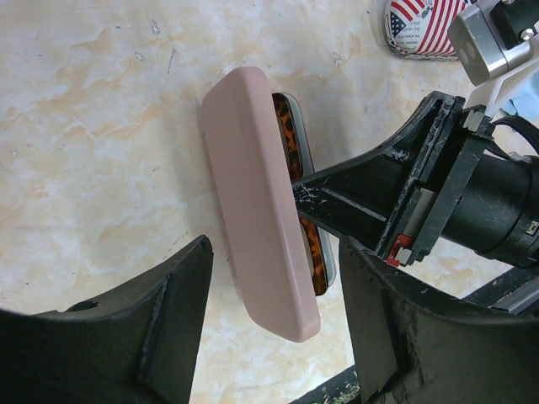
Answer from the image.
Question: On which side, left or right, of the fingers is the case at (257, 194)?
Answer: left

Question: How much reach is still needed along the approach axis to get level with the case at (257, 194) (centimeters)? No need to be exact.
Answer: 4 centimeters

